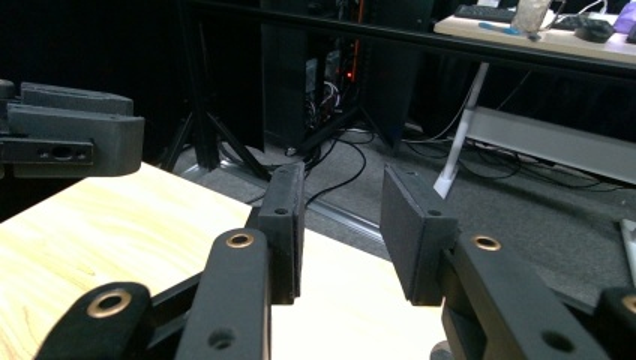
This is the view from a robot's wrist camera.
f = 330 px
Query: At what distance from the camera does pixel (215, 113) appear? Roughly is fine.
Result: Looking through the camera, pixel (215, 113) is about 1397 mm away.
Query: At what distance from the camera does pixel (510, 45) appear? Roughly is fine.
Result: Looking through the camera, pixel (510, 45) is about 804 mm away.
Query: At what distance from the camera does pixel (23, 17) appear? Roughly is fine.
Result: Looking through the camera, pixel (23, 17) is about 841 mm away.
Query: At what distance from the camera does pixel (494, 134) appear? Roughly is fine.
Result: Looking through the camera, pixel (494, 134) is about 1398 mm away.
